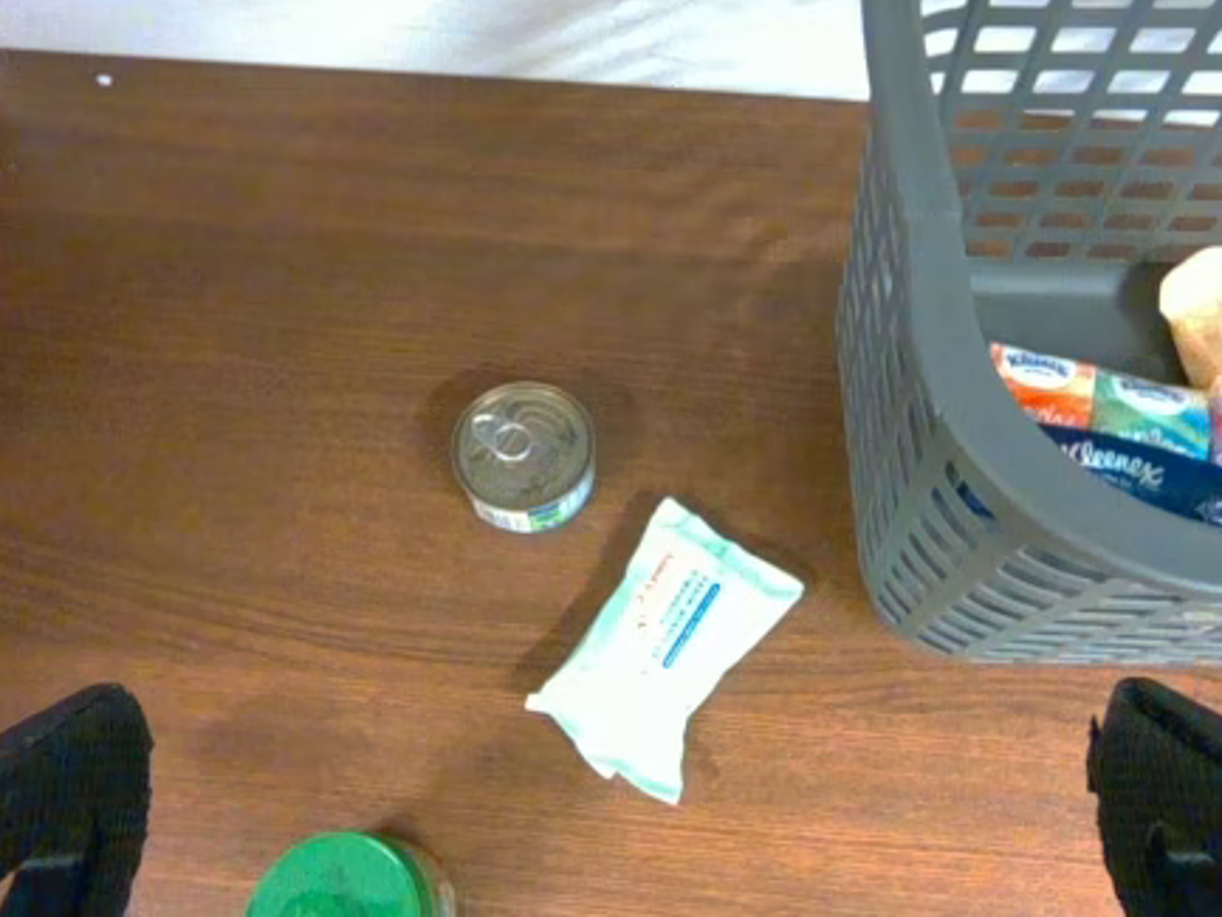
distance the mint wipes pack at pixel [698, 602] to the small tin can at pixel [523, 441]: 124 mm.
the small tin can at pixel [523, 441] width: 74 mm.
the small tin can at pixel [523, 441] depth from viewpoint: 485 mm.
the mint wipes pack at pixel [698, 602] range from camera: 449 mm.
